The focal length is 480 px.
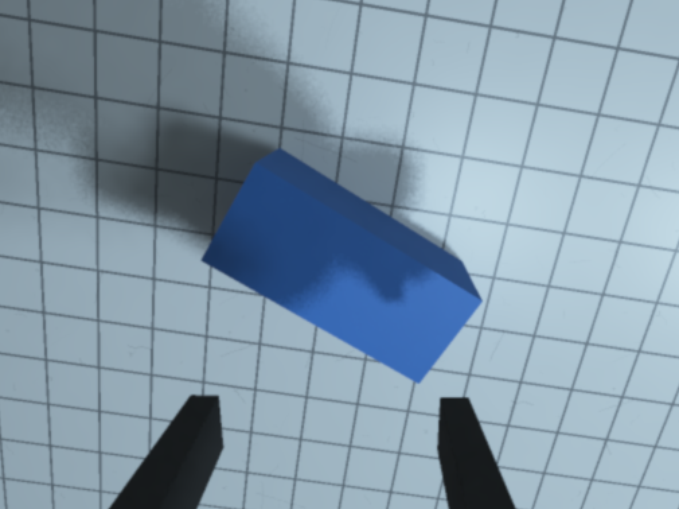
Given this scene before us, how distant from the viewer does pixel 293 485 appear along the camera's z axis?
0.265 m

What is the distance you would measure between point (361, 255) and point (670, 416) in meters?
0.190

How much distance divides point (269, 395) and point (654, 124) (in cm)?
21.6

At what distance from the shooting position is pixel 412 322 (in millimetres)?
180

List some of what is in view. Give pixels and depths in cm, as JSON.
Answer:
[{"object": "block", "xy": [343, 265], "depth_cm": 17.5}]

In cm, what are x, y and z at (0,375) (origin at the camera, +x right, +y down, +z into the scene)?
(-17.0, 6.0, 25.4)

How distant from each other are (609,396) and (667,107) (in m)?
0.140

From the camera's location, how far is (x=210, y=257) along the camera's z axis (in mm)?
178

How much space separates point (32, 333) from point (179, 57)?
0.153m

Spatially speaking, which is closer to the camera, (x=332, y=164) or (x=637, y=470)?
(x=332, y=164)

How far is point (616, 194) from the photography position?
0.663ft

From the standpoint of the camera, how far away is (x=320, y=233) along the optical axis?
17.2cm

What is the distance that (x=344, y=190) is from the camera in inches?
8.10

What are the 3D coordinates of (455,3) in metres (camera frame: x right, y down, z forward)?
(0.045, -0.098, 0.183)

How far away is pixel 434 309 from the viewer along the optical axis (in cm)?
17.8

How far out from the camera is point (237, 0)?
0.189m
